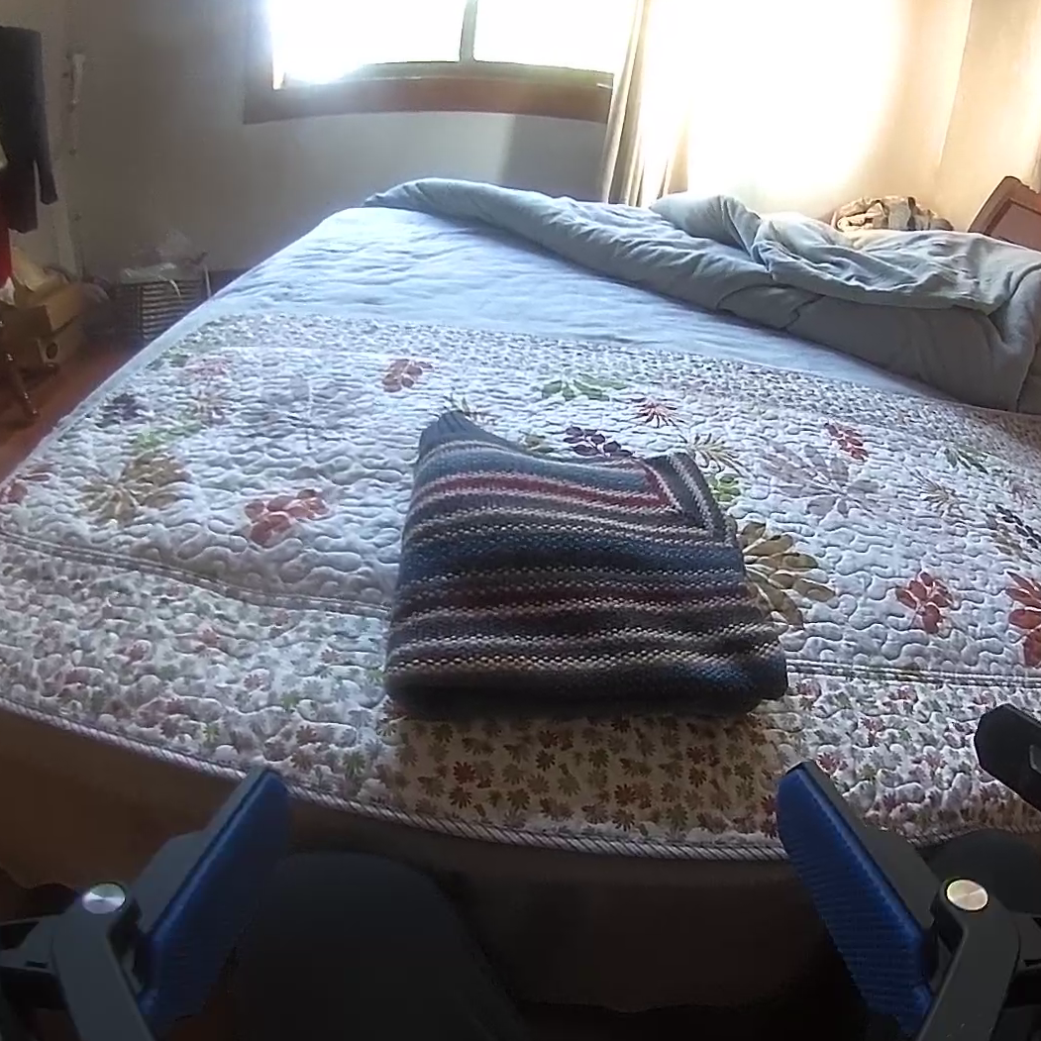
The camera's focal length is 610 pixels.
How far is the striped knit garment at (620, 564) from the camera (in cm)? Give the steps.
Actual span ~ 23.2 cm
Endpoints: (400, 564), (743, 564)
Span in pixels = 743 - 400 = 343 px
Depth = focal length * actual span / span in pixels = 610 * 23.2 / 343 = 41.3 cm
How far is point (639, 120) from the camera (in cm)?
145.7
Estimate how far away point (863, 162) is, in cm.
142.2
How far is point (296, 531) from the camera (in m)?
0.46
